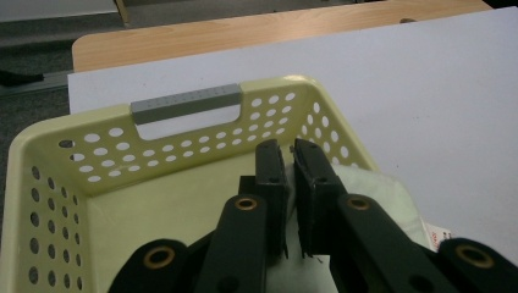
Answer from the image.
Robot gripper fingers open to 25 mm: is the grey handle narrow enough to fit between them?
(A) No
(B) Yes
(B) Yes

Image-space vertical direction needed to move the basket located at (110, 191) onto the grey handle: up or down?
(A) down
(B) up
(B) up

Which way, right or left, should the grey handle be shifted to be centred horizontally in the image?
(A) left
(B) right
(B) right

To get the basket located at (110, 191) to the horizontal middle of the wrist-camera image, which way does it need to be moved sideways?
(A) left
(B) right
(B) right

